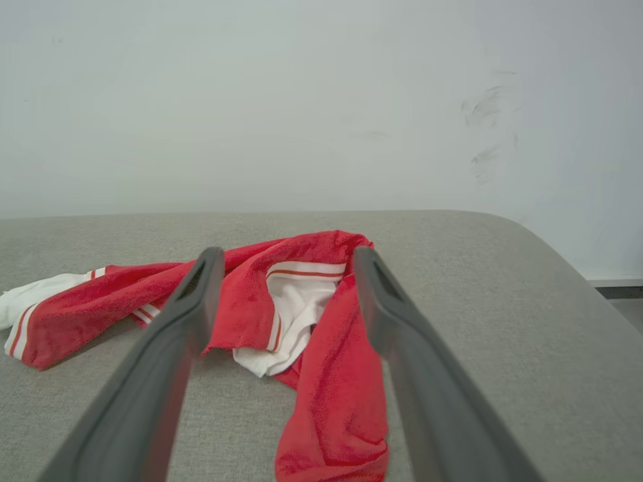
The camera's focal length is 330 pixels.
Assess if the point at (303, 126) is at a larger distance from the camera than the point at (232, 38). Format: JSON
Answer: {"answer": true}
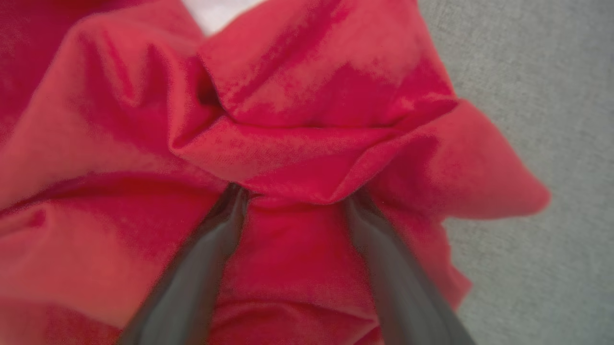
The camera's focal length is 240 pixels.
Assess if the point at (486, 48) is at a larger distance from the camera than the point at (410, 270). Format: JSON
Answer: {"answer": true}
